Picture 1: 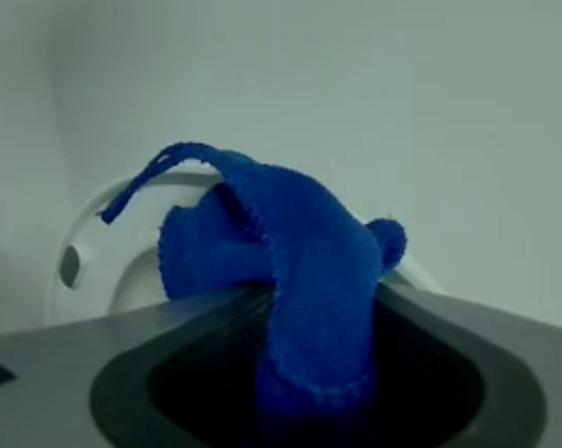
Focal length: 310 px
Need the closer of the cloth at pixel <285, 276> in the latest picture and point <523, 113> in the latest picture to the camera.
The cloth at pixel <285, 276> in the latest picture.
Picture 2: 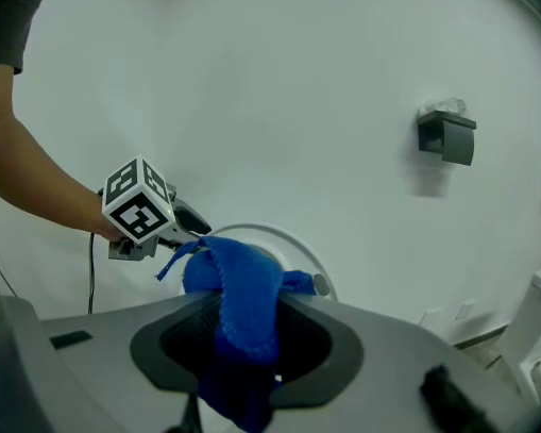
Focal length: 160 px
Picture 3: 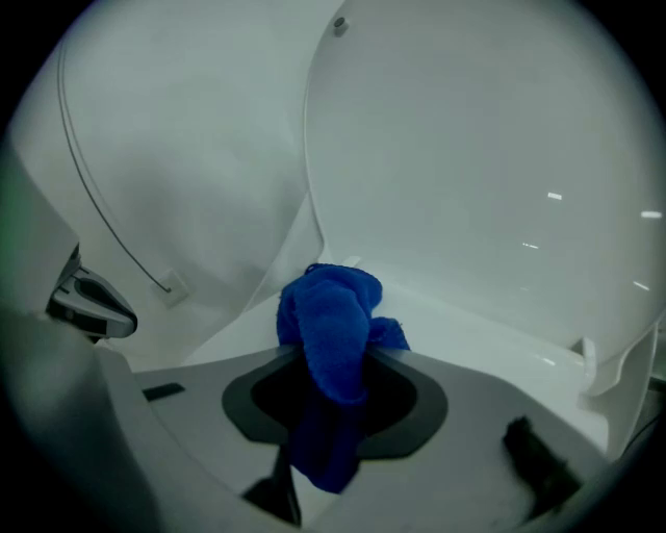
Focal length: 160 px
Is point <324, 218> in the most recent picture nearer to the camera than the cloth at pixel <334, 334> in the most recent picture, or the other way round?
The cloth at pixel <334, 334> in the most recent picture.
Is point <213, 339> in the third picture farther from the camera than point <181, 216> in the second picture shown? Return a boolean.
False
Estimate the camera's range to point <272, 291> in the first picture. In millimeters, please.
Around 106 mm.
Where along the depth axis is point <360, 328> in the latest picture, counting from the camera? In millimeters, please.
Around 95 mm.
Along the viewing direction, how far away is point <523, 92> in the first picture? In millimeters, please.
Around 272 mm.
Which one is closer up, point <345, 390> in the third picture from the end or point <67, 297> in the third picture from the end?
Point <345, 390> in the third picture from the end.
